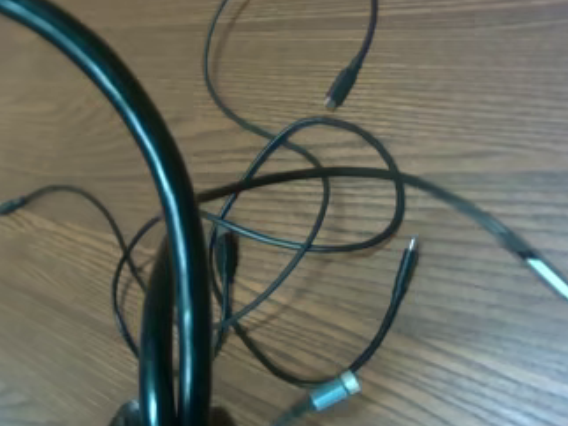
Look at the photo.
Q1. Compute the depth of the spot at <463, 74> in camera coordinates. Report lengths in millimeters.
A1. 393 mm

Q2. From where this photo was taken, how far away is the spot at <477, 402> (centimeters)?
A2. 33.0 cm

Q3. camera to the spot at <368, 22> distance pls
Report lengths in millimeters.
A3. 439 mm

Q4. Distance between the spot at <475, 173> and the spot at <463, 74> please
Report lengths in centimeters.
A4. 6.9 cm

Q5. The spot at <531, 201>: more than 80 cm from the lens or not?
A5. no

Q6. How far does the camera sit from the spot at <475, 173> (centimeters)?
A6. 36.9 cm

